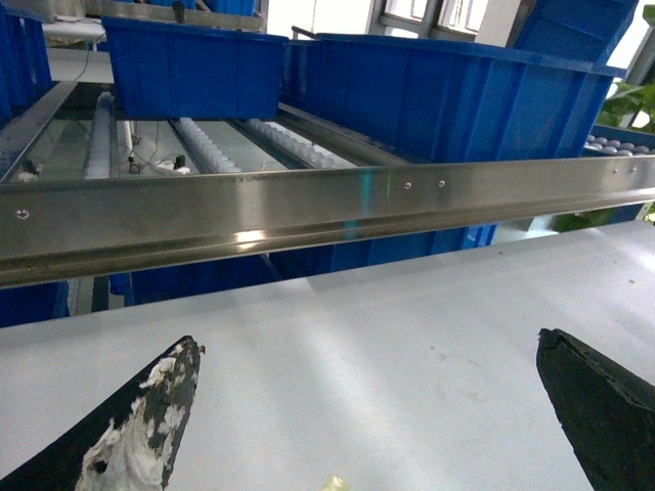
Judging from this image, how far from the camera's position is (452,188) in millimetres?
579

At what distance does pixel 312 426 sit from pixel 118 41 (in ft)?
2.440

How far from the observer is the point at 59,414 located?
0.370 m

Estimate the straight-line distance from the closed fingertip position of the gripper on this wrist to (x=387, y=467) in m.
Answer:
0.326

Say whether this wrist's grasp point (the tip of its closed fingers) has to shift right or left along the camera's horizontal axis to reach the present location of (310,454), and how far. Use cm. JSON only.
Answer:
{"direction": "left", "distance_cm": 3.3}

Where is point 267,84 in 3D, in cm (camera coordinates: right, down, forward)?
(-15.0, -36.4, 88.3)

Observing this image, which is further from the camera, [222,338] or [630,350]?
[630,350]

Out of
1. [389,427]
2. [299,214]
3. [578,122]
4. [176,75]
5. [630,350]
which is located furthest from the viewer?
[176,75]

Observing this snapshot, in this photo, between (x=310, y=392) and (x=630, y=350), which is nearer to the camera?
(x=310, y=392)

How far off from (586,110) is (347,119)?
41.6 centimetres

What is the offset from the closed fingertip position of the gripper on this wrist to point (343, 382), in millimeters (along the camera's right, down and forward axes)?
(-3, 116, 349)

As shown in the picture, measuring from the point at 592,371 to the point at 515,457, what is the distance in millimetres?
382

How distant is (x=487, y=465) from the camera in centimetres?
39.0

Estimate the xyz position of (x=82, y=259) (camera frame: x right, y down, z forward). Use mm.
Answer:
(-249, 5, 403)

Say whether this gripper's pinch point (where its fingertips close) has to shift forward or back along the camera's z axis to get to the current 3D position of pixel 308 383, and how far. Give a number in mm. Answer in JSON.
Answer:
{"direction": "forward", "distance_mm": 341}

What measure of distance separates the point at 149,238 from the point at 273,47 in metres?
0.594

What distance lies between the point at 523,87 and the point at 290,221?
15.27 inches

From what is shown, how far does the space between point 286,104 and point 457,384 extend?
2.736 feet

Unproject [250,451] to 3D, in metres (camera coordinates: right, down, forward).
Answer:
(-0.078, 0.176, 0.368)

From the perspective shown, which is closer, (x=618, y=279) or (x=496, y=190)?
(x=496, y=190)

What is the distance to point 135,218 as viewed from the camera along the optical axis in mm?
404

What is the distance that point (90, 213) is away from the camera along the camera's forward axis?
1.258ft

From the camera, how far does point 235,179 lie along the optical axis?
1.409 ft

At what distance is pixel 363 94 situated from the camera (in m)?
0.756

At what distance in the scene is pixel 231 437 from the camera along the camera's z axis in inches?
14.80

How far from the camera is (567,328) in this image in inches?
23.23

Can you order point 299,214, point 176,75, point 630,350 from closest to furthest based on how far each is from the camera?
point 299,214
point 630,350
point 176,75
